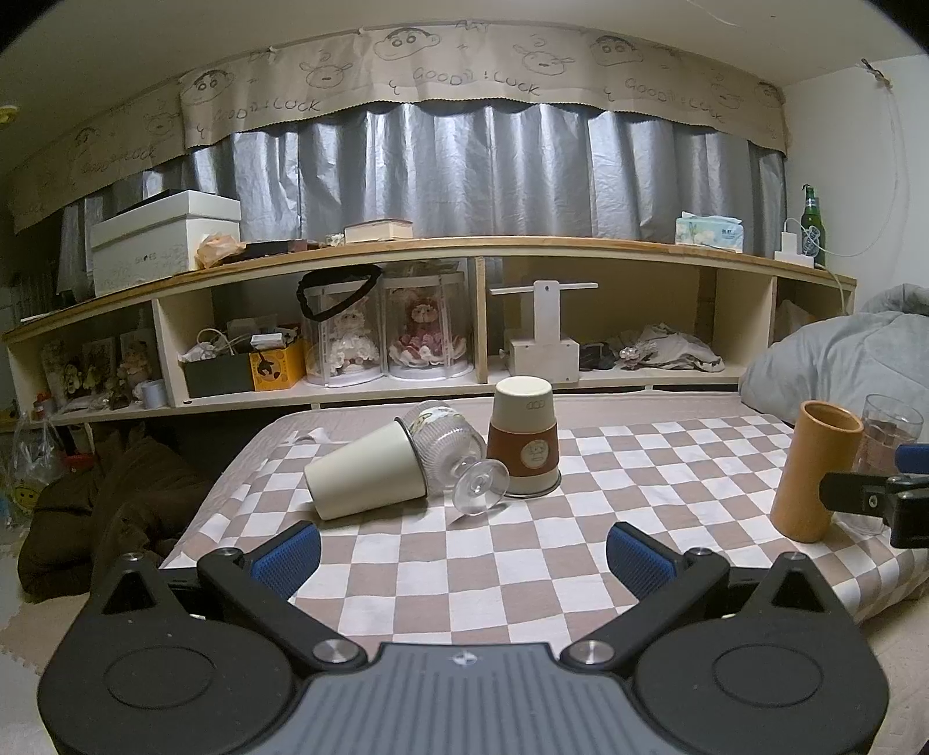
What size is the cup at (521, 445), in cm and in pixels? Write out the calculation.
True size ≈ 12.1 cm
Edges: (517, 375), (525, 497)
Size in pixels = √((525 − 517)² + (497 − 375)²) = 122 px
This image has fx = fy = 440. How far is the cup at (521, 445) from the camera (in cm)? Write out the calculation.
Distance from the camera = focal length × true size / size in pixels = 440 × 12.1 / 122 = 43.6 cm
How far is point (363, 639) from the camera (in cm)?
26.9
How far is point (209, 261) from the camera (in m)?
0.73
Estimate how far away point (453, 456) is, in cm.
42.3
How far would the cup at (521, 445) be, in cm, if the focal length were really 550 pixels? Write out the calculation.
Distance from the camera = focal length × true size / size in pixels = 550 × 12.1 / 122 = 54.5 cm
